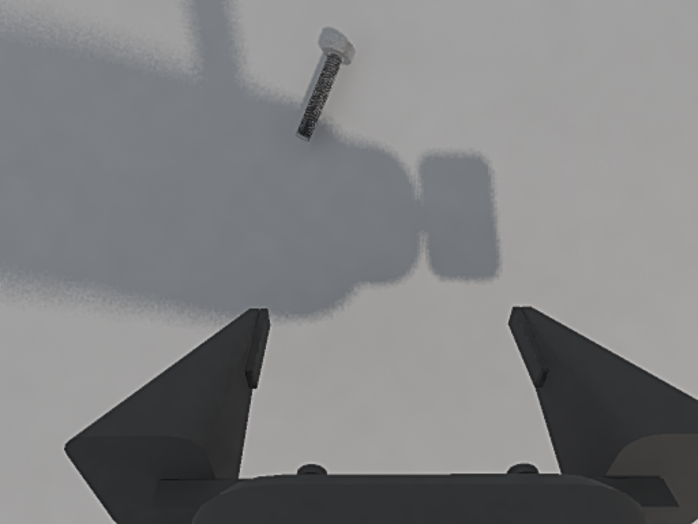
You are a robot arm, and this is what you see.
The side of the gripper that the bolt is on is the left.
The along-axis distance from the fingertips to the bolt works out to 8 cm.
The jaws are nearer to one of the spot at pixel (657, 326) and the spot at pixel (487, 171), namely the spot at pixel (487, 171).
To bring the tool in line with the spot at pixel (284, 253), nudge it left.
